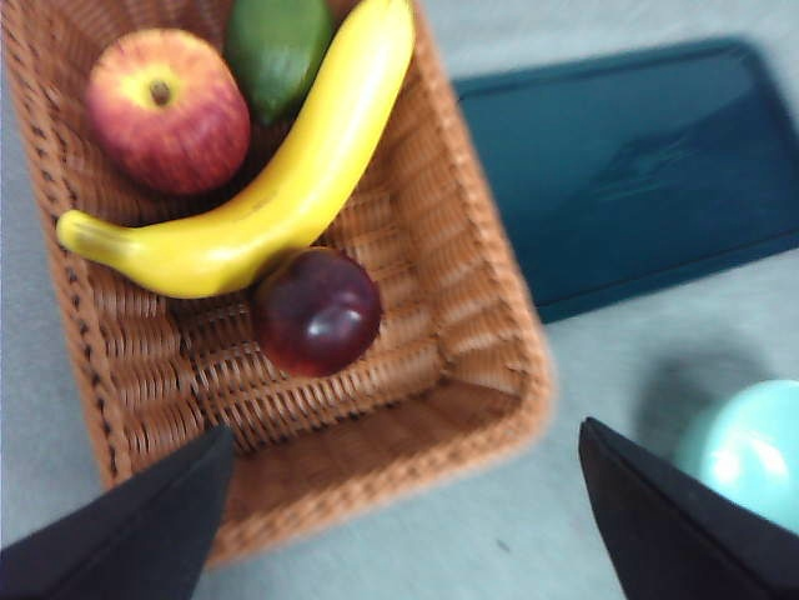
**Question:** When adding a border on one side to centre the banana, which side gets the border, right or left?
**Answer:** Left.

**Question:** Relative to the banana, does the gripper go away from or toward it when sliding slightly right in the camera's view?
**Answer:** Away from.

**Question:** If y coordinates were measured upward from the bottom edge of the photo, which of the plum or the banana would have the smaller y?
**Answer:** The plum.

